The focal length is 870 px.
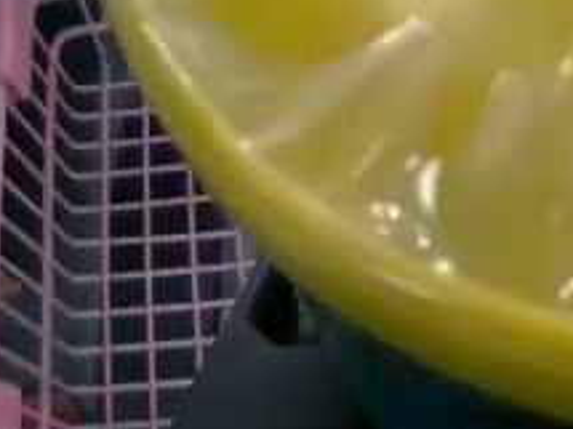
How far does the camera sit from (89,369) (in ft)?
1.67

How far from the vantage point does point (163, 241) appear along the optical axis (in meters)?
0.54

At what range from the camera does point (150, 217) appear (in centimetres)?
54.6

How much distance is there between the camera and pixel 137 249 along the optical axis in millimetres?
543

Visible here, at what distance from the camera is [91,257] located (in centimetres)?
52.7

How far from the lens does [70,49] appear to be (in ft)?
1.75

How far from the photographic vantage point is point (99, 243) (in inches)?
20.33

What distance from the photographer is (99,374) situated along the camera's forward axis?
514 millimetres

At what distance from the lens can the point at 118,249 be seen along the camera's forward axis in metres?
0.54
